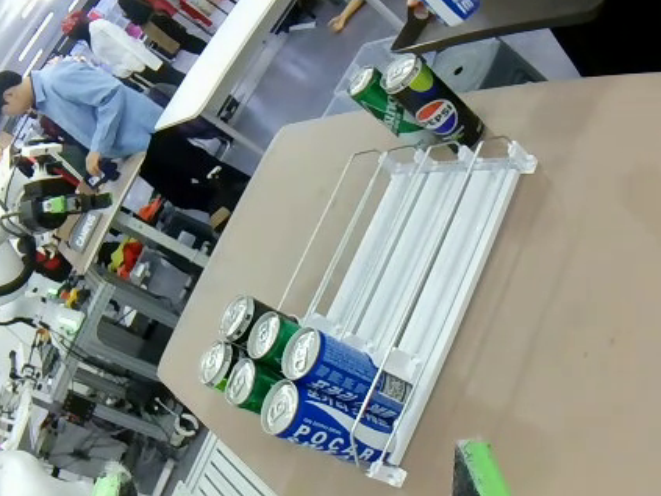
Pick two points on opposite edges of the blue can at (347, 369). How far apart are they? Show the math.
Real span: about 5.2 cm
Endpoints: (334, 398), (357, 349)
Span in pixels = sqrt((357 - 334)^2 + (398 - 349)^2) = 54 px
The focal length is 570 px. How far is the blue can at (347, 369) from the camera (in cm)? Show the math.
Depth = focal length * real span / span in pixels = 570 * 5.2 / 54 = 54.9 cm
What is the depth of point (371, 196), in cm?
80.8
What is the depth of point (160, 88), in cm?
389.7
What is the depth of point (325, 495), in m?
0.625
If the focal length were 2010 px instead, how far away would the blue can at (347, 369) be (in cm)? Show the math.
Depth = focal length * real span / span in pixels = 2010 * 5.2 / 54 = 193.6 cm
